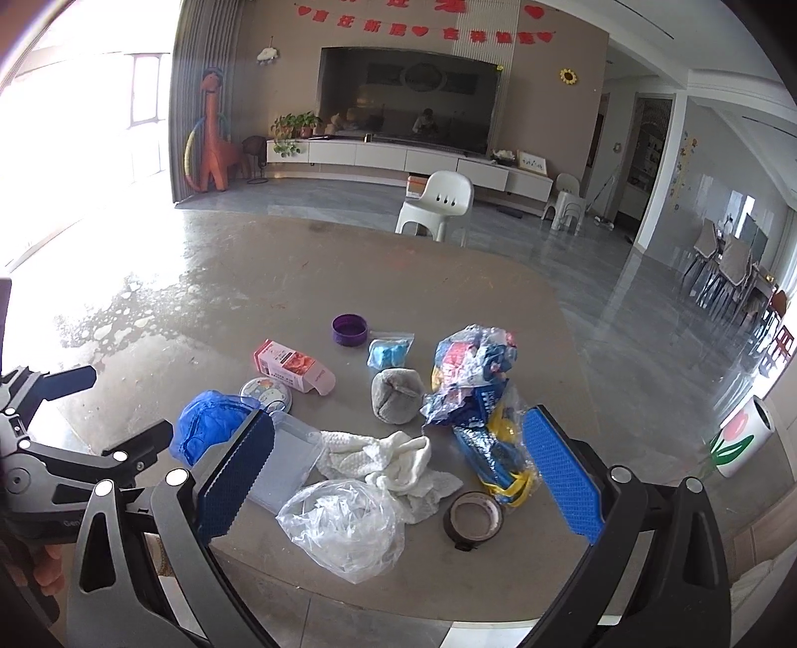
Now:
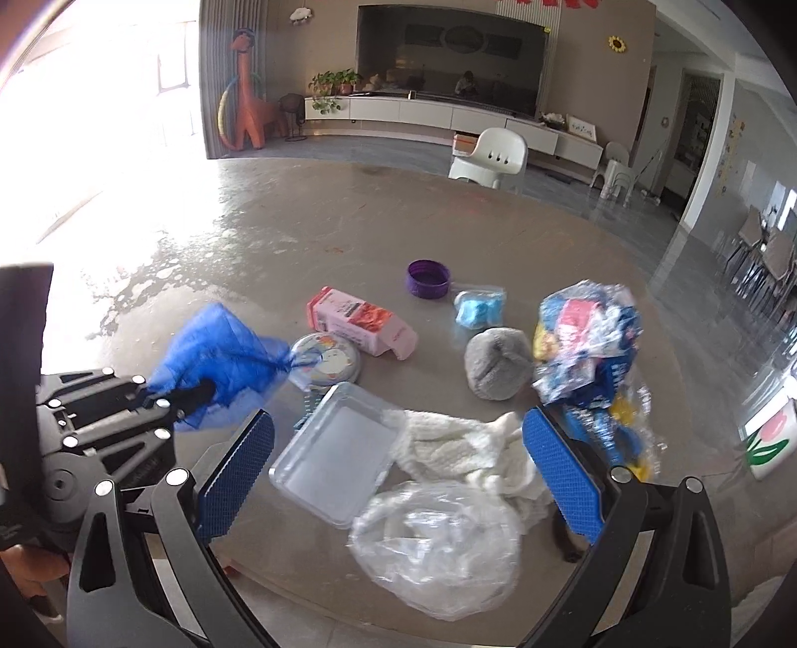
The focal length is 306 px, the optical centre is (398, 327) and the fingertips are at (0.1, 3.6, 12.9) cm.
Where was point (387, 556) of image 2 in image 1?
[301, 525]
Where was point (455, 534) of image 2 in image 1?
[345, 509]
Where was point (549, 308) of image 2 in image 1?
[440, 350]
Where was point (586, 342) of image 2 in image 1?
[458, 376]
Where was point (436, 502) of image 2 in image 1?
[336, 490]
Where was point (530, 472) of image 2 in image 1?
[414, 475]
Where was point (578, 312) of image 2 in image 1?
[456, 353]
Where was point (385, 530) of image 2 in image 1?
[302, 510]
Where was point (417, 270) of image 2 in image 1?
[340, 323]
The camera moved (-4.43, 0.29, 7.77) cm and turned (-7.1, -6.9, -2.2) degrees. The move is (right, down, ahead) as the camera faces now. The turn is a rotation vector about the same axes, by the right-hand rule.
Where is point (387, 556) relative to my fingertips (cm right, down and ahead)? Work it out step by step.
In image 1: (301, 525)
Lens distortion: large, but it mostly cancels out here
Corrected for the turn = (301, 525) rotated by (7.1, 6.9, 2.2) degrees = (339, 467)
Disparity in y = 467 − 556 = -89 px
Pixels from centre = 467 − 327 = 140 px
Depth = (focal length × move down − pixels from centre × move ahead) ÷ disparity = (306 × 0.29 − 140 × 7.77) ÷ (-89) = (88.74 − 1087.8) ÷ (-89) = -999.06 ÷ (-89) = 11.2 cm
Right of the camera ≈ -0.5 cm
Down from the camera ≈ 10.5 cm
From the fingertips = (right, down, depth) − fingertips = (-0.5, 10.5, 11.2) − (0.1, 3.6, 12.9) = (-0.6, 6.9, -1.7) cm
Between the fingers? no
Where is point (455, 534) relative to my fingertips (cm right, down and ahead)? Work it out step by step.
In image 1: (345, 509)
Lens distortion: too large to triangulate
Depth by eye ≈ 11.4 cm
Right of the camera ≈ 2.6 cm
Down from the camera ≈ 9.4 cm
From the fingertips = (right, down, depth) − fingertips = (2.6, 9.4, 11.4) − (0.1, 3.6, 12.9) = (2.5, 5.8, -1.5) cm
Between the fingers? no
